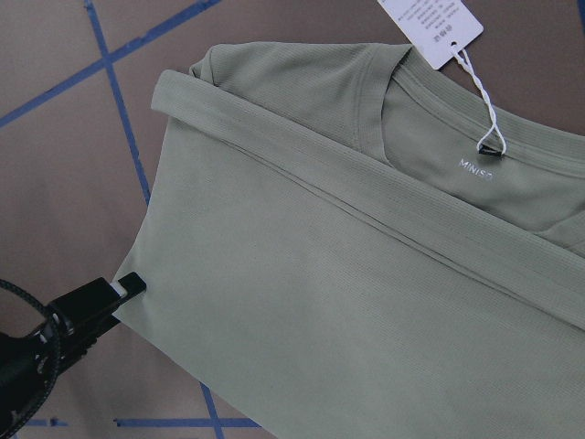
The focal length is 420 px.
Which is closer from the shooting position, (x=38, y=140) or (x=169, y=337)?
(x=169, y=337)

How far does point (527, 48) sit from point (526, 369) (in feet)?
0.741

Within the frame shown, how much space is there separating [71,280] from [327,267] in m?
0.323

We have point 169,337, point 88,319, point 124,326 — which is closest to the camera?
point 88,319

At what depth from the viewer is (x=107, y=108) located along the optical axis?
430mm

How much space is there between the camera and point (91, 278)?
48.4 cm

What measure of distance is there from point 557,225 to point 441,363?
13.6 cm

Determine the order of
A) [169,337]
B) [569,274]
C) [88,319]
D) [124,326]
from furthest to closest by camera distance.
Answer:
1. [124,326]
2. [169,337]
3. [88,319]
4. [569,274]

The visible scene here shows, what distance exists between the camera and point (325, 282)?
1.186 ft

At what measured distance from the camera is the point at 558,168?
28.2 cm

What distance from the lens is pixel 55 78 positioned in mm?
451

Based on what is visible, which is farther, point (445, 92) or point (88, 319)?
point (88, 319)

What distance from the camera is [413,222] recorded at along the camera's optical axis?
326 millimetres

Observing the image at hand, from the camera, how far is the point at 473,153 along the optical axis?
302 mm

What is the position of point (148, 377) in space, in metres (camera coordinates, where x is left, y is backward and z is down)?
(0.163, -0.474, 0.178)

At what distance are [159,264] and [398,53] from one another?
29.8cm

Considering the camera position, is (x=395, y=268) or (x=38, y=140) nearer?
(x=395, y=268)

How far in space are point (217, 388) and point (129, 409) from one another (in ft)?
0.472

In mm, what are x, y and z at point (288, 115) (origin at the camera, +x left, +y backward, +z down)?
(4, -351, -85)

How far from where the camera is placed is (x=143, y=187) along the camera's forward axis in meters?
0.430

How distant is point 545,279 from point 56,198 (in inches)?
19.33

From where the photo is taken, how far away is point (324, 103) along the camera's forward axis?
338 mm

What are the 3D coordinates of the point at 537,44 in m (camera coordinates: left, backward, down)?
(-0.159, -0.275, -0.114)
